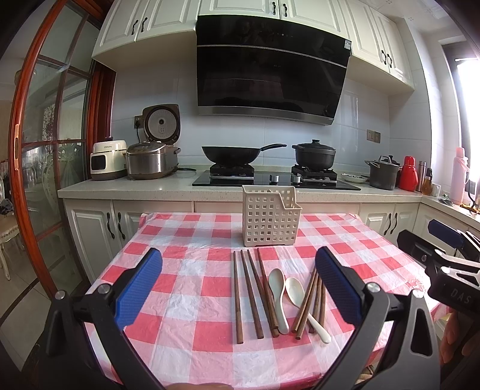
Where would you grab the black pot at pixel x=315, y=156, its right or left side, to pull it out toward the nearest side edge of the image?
right
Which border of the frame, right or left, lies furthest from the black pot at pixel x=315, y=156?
left
